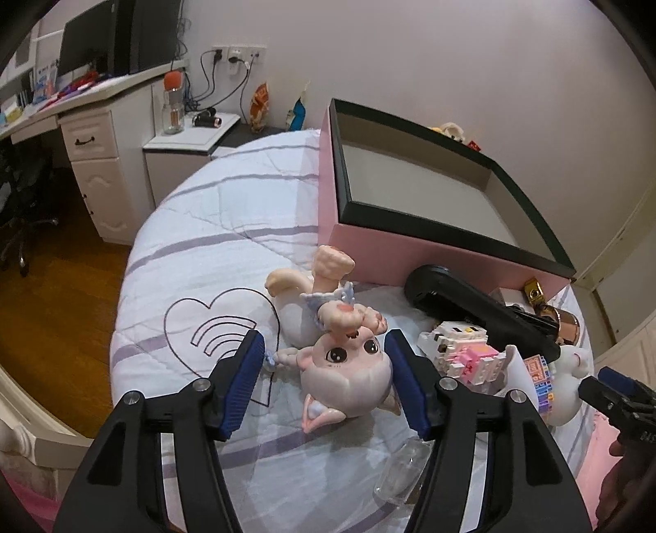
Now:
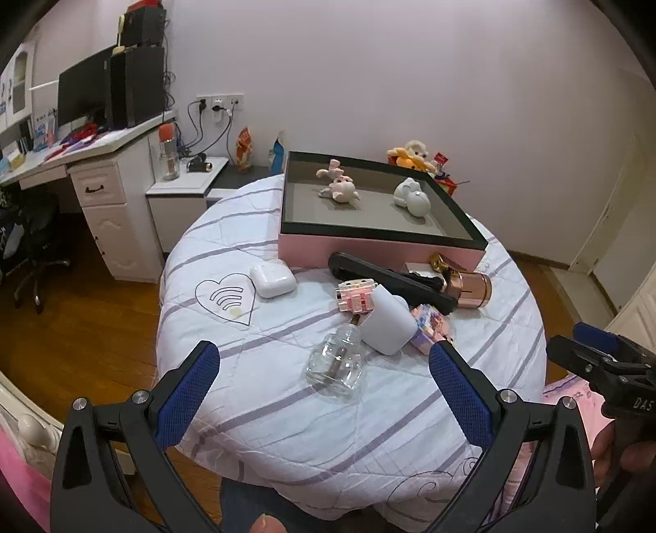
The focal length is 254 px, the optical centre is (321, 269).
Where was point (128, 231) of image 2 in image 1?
[119, 190]
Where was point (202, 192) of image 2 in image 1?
[206, 149]
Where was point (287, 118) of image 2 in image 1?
[312, 78]
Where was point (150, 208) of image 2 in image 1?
[146, 164]
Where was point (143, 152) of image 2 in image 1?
[144, 102]
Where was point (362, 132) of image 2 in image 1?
[394, 104]
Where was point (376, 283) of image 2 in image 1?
[484, 330]
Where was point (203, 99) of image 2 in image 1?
[219, 49]
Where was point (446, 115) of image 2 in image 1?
[486, 103]
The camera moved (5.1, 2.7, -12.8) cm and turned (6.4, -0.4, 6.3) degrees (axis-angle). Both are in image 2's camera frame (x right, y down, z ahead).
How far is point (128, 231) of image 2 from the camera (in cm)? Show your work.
In image 1: (119, 190)
Lens distortion: too large to triangulate
Depth ≈ 84.1 cm
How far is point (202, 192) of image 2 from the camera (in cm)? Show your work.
In image 1: (206, 149)
Lens distortion: too large to triangulate
Depth ≈ 91.9 cm
